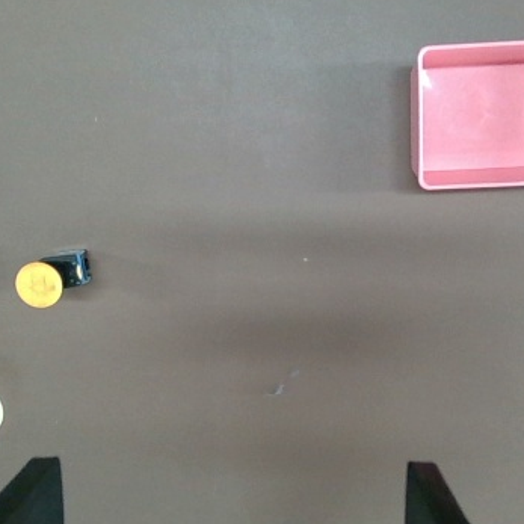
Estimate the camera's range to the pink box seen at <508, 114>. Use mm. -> It's 515 mm away.
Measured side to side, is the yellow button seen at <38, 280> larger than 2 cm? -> yes
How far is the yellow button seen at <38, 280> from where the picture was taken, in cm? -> Estimated at 48.5 cm.
